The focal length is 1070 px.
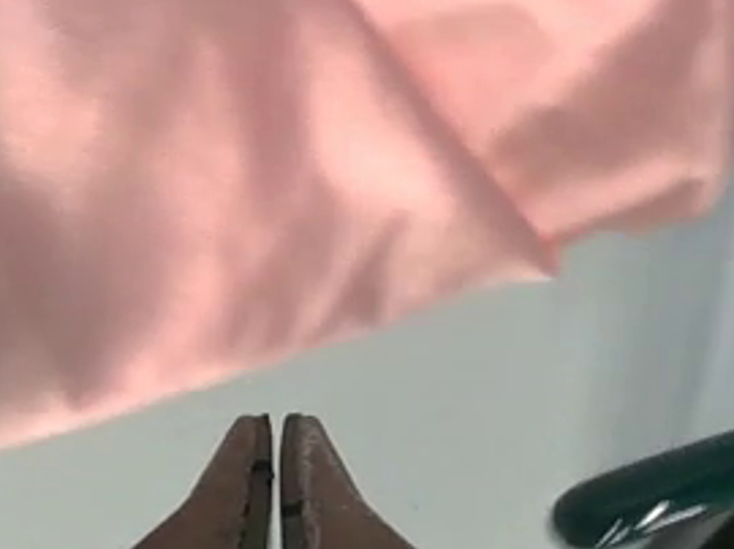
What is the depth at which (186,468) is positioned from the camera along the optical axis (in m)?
0.227

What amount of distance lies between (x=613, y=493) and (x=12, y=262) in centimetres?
10.7

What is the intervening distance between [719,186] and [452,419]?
9.9 cm

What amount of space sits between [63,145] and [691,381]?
0.368m

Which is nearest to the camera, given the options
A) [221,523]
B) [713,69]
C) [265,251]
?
[221,523]

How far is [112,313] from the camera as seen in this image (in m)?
0.159

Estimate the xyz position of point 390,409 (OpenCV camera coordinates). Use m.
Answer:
(0.006, 0.036, 0.282)

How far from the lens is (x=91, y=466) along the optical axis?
0.205 m

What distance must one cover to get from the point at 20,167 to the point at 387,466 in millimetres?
180

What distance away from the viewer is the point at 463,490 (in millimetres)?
331

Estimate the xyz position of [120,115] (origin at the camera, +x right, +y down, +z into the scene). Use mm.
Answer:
(-34, -22, 145)

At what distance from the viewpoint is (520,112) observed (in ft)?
0.797

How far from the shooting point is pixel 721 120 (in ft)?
0.968

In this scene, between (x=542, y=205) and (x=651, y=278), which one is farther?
(x=651, y=278)

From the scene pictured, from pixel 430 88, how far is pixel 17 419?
0.103 metres

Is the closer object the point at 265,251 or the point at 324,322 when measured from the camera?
the point at 265,251

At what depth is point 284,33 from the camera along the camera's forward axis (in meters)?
0.168

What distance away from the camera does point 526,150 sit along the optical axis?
0.811 feet

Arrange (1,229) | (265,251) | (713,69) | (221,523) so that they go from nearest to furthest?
(221,523), (1,229), (265,251), (713,69)

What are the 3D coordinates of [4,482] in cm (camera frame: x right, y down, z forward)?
(-6.7, 3.8, 18.9)

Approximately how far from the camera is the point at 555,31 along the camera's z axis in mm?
242

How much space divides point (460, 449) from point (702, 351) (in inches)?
6.77

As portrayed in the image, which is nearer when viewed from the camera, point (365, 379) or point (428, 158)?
point (428, 158)
